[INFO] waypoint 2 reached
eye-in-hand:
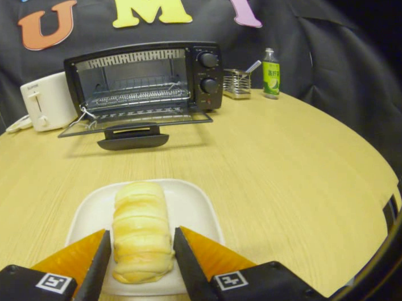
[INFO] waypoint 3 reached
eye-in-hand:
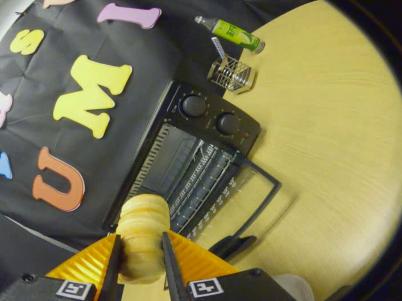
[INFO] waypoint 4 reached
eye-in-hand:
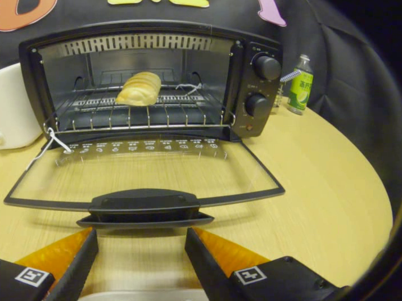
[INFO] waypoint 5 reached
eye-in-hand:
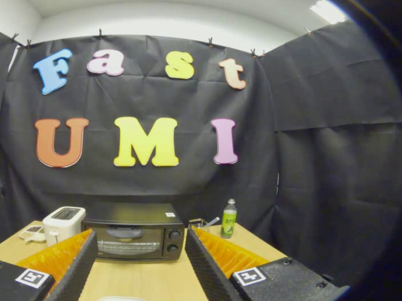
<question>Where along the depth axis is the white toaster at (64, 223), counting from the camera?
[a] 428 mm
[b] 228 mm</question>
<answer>[a] 428 mm</answer>
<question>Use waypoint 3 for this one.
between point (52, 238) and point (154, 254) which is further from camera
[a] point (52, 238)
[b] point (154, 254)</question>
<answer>[a] point (52, 238)</answer>
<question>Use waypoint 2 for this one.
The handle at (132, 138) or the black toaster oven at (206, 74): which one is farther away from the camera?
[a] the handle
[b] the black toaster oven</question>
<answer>[b] the black toaster oven</answer>
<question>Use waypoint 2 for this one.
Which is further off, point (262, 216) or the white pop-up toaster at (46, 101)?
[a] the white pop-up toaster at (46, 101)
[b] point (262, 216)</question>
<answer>[a] the white pop-up toaster at (46, 101)</answer>
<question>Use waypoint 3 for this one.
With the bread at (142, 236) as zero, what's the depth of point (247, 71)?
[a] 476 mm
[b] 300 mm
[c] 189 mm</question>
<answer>[b] 300 mm</answer>
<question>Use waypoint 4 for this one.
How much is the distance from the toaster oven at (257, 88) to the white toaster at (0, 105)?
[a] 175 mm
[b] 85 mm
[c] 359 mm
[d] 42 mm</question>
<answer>[c] 359 mm</answer>
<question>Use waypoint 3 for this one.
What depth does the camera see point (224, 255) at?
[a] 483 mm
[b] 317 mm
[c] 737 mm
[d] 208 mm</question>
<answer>[d] 208 mm</answer>
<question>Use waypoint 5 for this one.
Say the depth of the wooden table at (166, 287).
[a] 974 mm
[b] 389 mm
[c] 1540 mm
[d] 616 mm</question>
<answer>[b] 389 mm</answer>
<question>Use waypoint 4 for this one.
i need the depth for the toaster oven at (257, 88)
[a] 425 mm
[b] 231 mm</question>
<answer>[b] 231 mm</answer>
